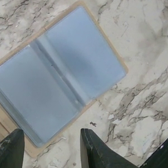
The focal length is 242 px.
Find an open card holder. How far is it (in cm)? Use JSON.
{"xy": [52, 81], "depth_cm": 26.2}
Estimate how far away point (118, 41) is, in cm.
30.1
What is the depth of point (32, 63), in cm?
25.2
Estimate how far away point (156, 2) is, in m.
0.32
